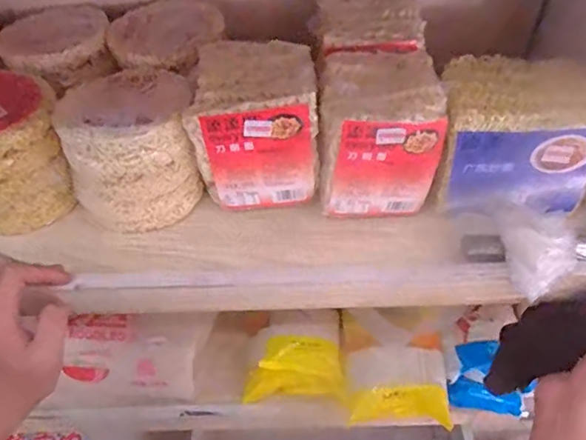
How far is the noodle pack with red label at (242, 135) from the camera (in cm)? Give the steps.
Edge pixels: (250, 41), (250, 208)
Actual size ≈ 15.5 cm
Size in pixels = 208 − 41 = 167 px
Focal length ≈ 510 px
Depth = focal length × actual size ÷ size in pixels = 510 × 15.5 ÷ 167 = 47.3 cm
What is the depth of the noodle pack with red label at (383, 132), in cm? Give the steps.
Edge pixels: (384, 51), (384, 215)
Actual size ≈ 15.2 cm
Size in pixels = 215 − 51 = 164 px
Depth = focal length × actual size ÷ size in pixels = 510 × 15.2 ÷ 164 = 47.3 cm
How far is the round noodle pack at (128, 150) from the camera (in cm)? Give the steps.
Edge pixels: (128, 69), (128, 232)
Actual size ≈ 15.1 cm
Size in pixels = 232 − 69 = 163 px
Depth = focal length × actual size ÷ size in pixels = 510 × 15.1 ÷ 163 = 47.2 cm
